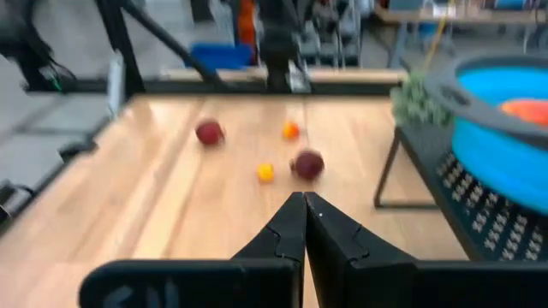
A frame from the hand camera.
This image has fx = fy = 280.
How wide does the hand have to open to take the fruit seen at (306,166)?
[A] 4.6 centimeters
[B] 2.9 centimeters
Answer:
[A]
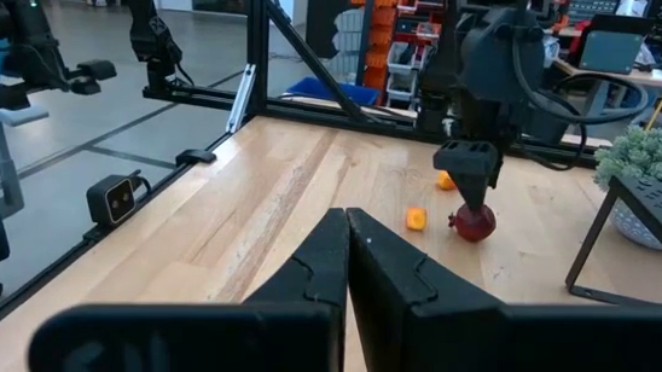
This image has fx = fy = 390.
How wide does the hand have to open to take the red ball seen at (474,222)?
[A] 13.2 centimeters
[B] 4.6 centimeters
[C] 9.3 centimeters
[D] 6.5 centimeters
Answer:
[B]
